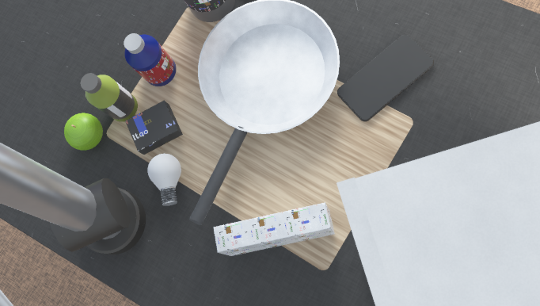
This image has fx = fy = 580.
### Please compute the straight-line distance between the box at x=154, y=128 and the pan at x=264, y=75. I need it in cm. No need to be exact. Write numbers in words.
twenty-one centimetres

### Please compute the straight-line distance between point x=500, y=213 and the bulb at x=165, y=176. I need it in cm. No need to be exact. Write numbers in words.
seventy-three centimetres

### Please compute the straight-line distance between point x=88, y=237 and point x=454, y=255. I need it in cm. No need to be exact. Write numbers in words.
seventy-one centimetres

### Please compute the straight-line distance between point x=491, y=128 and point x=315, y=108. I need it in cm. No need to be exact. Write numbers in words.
twenty-eight centimetres

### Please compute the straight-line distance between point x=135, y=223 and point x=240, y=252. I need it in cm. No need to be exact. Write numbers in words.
eighteen centimetres

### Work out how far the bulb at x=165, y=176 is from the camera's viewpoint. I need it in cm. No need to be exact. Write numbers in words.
ninety-four centimetres

